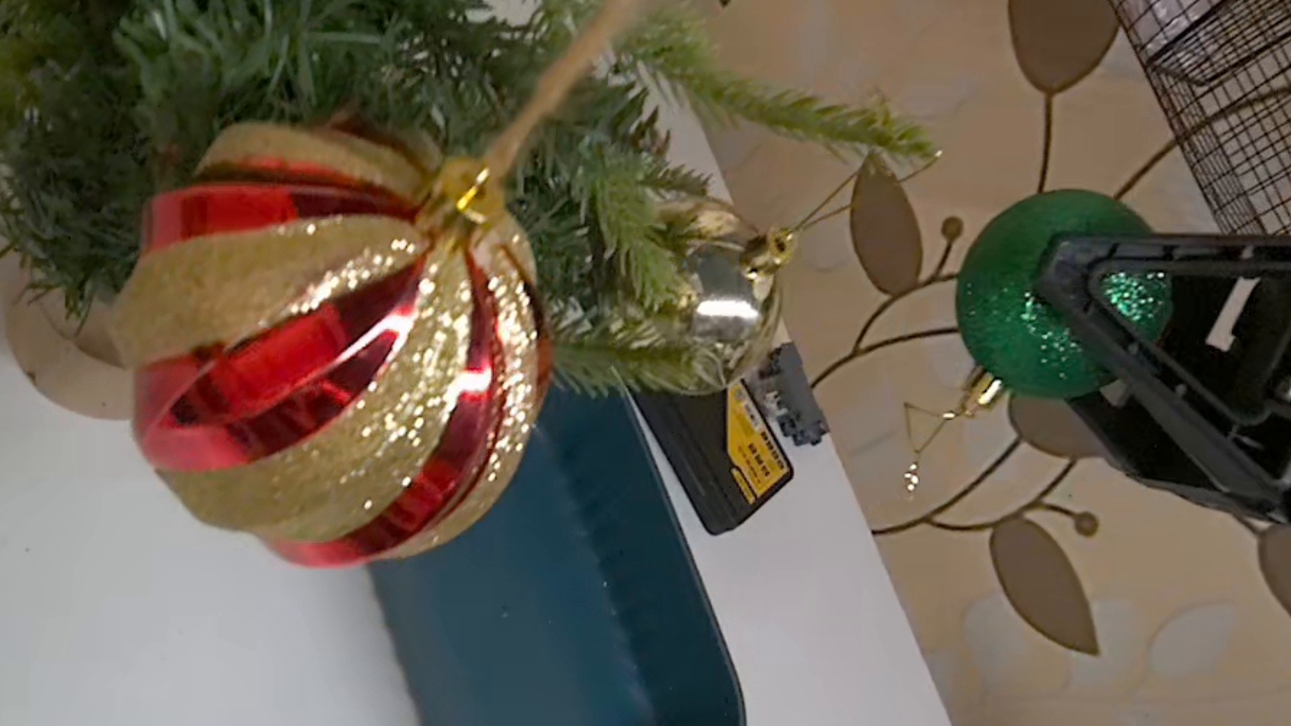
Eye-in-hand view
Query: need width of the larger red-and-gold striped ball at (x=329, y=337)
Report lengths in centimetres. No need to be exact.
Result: 7
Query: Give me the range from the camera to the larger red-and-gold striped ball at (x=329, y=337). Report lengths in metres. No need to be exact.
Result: 0.14
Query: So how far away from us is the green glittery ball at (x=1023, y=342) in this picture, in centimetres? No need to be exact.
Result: 28
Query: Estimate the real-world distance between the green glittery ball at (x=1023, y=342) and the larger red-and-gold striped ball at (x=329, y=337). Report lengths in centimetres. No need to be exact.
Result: 22
